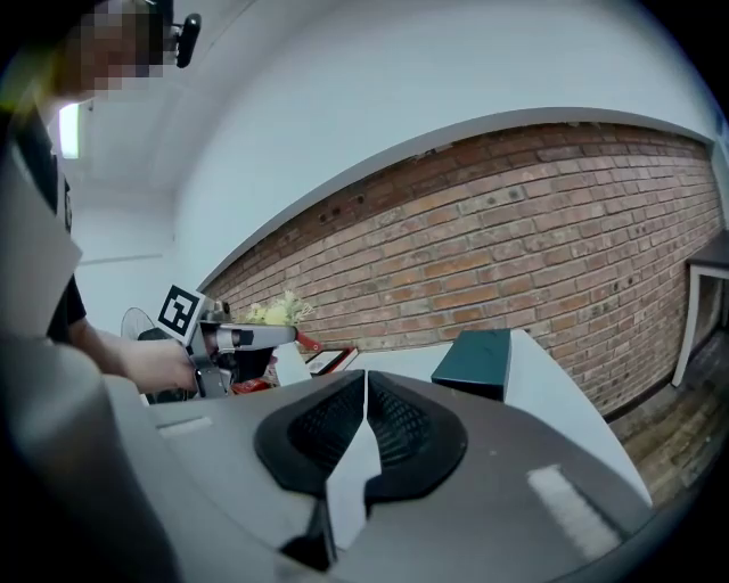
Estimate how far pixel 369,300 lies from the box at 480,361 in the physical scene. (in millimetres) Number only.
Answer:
458
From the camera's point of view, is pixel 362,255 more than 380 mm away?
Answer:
yes
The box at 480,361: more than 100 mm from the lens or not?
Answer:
yes
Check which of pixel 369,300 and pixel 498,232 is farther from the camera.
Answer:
pixel 369,300
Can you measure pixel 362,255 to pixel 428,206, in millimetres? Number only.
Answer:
309
